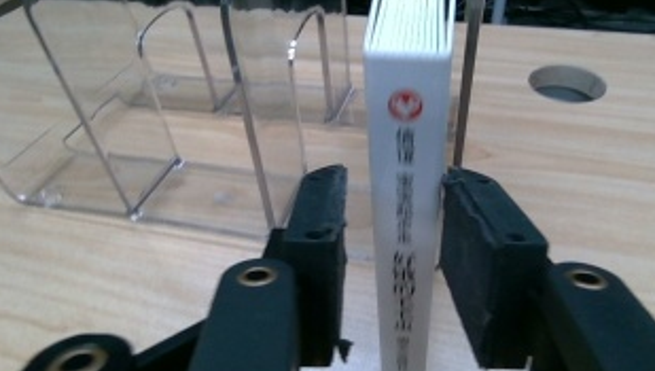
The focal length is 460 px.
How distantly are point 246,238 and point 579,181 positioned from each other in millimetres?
177

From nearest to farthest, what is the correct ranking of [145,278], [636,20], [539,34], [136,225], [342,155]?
[145,278] < [136,225] < [342,155] < [539,34] < [636,20]

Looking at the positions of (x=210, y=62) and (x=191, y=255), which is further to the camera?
(x=210, y=62)

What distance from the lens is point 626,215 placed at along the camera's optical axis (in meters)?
0.22

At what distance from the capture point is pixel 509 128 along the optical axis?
0.28 meters

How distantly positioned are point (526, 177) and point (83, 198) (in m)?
0.25

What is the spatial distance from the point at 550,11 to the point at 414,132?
2078 mm

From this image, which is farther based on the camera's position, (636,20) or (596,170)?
(636,20)

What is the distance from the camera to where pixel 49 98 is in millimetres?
278

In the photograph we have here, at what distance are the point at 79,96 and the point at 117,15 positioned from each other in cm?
4.4

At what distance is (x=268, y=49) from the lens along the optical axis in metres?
0.19

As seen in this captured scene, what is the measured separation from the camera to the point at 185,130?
1.020 feet

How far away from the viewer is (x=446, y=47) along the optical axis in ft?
0.26

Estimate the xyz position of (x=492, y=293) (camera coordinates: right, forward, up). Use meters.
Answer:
(0.027, 0.073, -0.018)

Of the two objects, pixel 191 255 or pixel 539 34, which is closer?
pixel 191 255

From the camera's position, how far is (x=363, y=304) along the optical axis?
0.20 meters

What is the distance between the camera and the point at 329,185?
9.5 centimetres

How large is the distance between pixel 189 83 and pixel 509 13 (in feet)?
5.98

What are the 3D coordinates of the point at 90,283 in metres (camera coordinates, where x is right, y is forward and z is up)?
(-0.112, 0.224, -0.046)

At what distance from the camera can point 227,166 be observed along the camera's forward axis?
27.5 cm

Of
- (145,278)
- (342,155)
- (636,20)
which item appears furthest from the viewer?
(636,20)

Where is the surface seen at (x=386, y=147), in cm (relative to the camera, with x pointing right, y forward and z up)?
(1.1, 8.4, 0.7)

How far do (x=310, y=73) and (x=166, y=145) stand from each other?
0.13m
